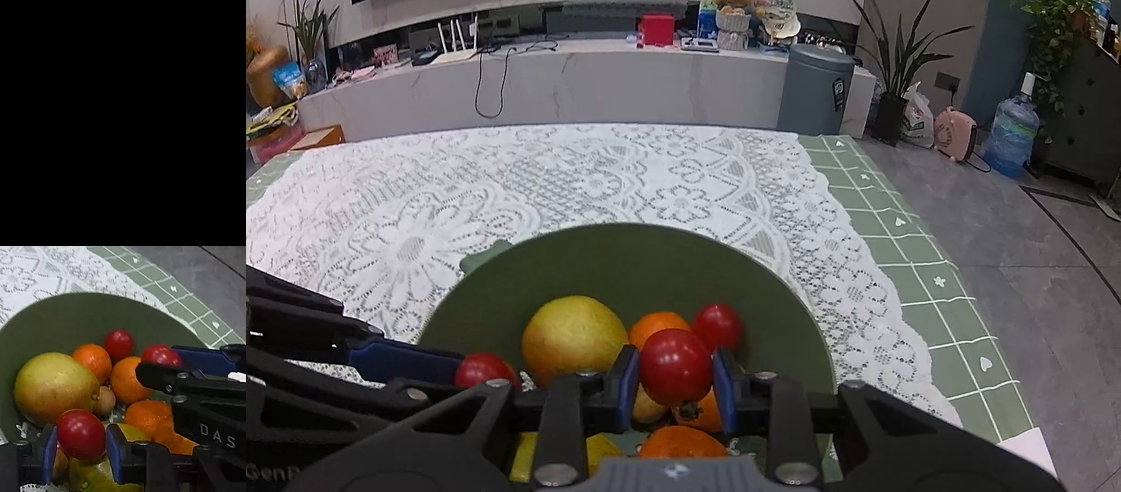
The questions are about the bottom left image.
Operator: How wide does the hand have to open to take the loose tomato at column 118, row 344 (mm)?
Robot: That'd be about 28 mm.
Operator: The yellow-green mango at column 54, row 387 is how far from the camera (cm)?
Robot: It's 21 cm away.
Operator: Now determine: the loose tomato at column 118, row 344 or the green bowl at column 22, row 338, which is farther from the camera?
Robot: My answer is the loose tomato.
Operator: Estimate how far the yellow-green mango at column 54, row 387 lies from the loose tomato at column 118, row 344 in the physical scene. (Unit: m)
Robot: Looks like 0.09 m.
